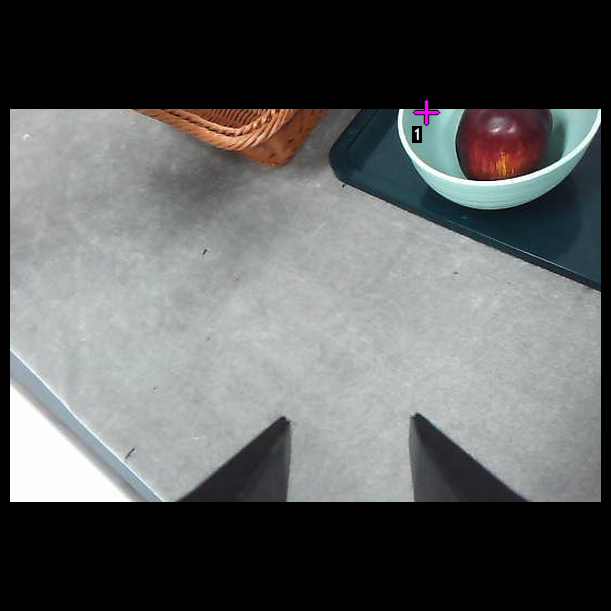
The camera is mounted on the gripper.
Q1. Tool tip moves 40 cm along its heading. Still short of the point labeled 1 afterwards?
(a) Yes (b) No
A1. (b)

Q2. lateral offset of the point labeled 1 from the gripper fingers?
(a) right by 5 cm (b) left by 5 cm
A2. (a)

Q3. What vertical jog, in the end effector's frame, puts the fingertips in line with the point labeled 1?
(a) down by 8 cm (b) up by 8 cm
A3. (b)

